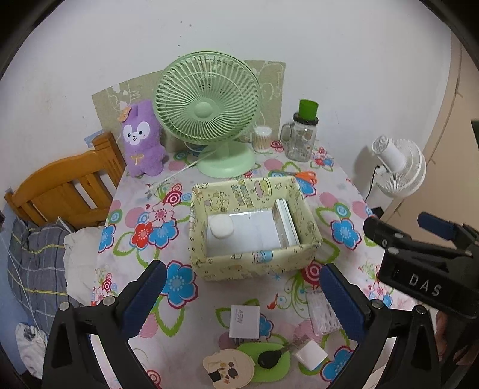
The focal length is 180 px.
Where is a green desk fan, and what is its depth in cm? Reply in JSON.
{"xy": [208, 93], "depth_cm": 27.0}
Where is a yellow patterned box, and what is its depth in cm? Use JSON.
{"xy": [232, 196], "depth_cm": 35.5}
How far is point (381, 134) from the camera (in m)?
0.650
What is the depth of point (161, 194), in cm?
45.2
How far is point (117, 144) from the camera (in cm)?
49.3
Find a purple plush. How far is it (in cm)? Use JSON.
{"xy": [142, 127], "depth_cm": 41.6}
